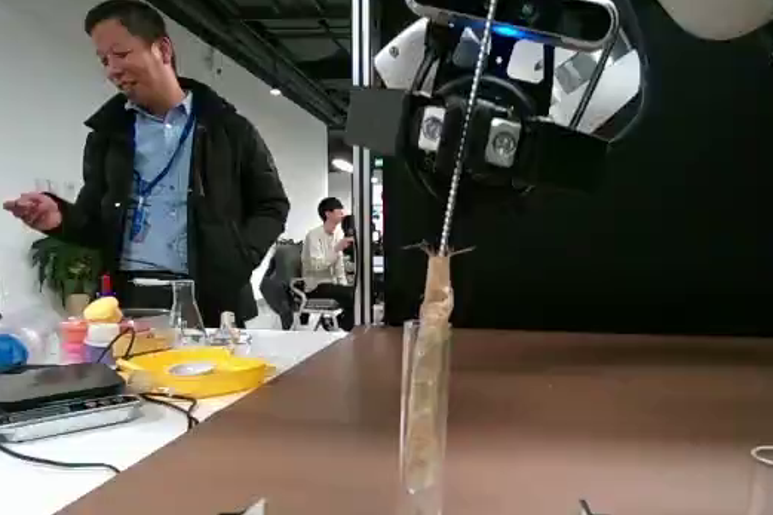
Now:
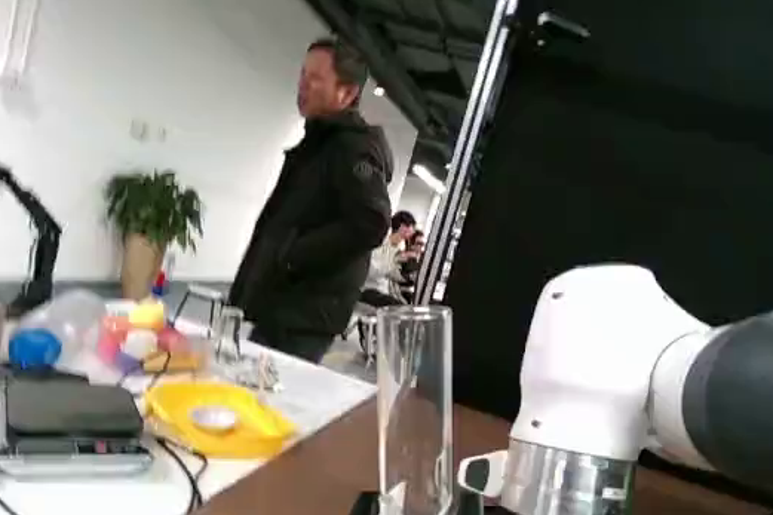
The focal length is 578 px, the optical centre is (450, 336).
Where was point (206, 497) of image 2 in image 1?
[203, 418]
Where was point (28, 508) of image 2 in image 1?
[36, 452]
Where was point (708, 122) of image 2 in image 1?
out of view
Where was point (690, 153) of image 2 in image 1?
hidden
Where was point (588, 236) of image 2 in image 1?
hidden
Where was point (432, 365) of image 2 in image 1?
moved
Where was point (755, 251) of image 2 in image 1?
[654, 105]
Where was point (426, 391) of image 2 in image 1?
moved
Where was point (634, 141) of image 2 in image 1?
hidden
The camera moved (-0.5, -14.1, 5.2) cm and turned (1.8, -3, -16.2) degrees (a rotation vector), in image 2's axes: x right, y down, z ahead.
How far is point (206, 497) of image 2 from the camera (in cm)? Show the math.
In image 1: (203, 418)
Lens distortion: small
With the camera's turn undone = (203, 418) rotated by (-1.8, 3, 16.2) degrees = (222, 368)
Parallax in y = 368 - 497 = -129 px
Pixels from centre = 368 - 336 = 32 px
Depth = (focal length * move down - pixels from centre * move ahead) / parallax = (578 * (-14.1) - 32 * 5.2) / (-129) = (-8149.8 - 166.4) / (-129) = -8316.2 / (-129) = 64.5 cm
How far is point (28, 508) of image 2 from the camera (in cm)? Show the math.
In image 1: (36, 452)
Lens distortion: small
With the camera's turn undone = (36, 452) rotated by (-1.8, 3, 16.2) degrees = (61, 354)
Parallax in y = 354 - 508 = -154 px
Pixels from centre = 354 - 336 = 18 px
Depth = (focal length * move down - pixels from centre * move ahead) / parallax = (578 * (-14.1) - 18 * 5.2) / (-154) = (-8149.8 - 93.6) / (-154) = -8243.4 / (-154) = 53.5 cm
